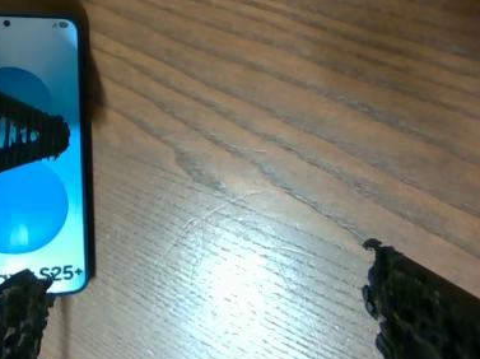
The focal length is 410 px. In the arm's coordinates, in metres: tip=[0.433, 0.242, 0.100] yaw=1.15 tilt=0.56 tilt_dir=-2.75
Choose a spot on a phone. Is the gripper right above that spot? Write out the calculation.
Phone: at (18, 217)
Spot straight below the gripper: (287, 208)
Error right in the image ≈ -0.143 m
Error up in the image ≈ -0.013 m
Image right, in the arm's axes = (cos(yaw), sin(yaw)) = (cos(1.15), sin(1.15)) = (0.408, 0.913)
Image up, in the arm's axes = (-sin(yaw), cos(yaw)) = (-0.913, 0.408)
Move = error right * image right + error up * image up = -0.143 * (0.408, 0.913) + (-0.013) * (-0.913, 0.408) = (-0.046, -0.136) m
Goal = tip + move = (0.433, 0.242) + (-0.046, -0.136) = (0.387, 0.106) m
Distance to move = sqrt((-0.046)^2 + (-0.136)^2) = 0.144 m
Lined up (within 0.02 m)? 0.144 >= 0.02, so no
